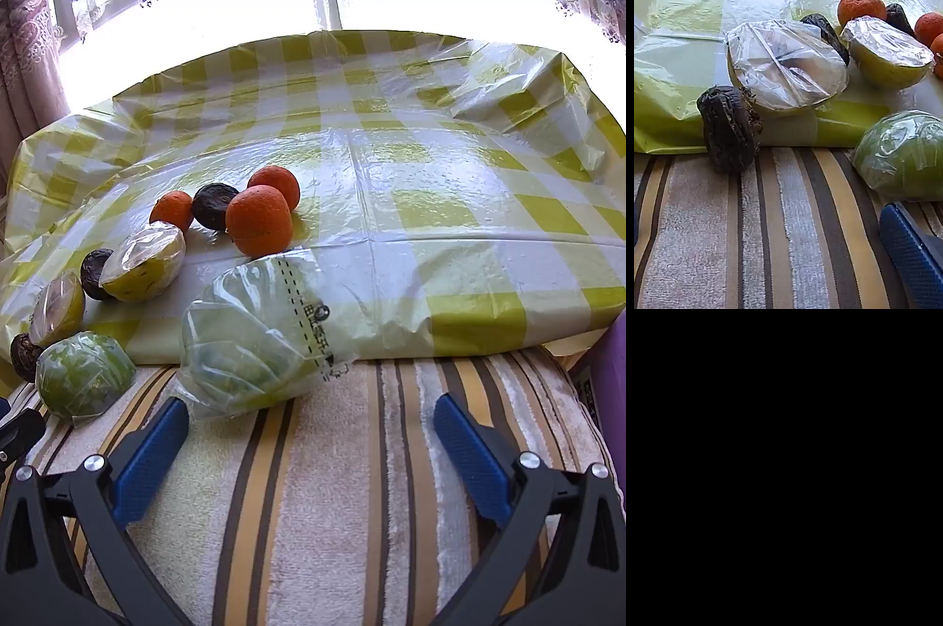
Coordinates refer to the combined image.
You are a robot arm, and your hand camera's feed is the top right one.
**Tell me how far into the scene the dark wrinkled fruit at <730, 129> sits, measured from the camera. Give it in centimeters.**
11.8 centimeters

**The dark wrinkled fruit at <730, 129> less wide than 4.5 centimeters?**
yes

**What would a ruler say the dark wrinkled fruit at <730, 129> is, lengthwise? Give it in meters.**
0.038 meters

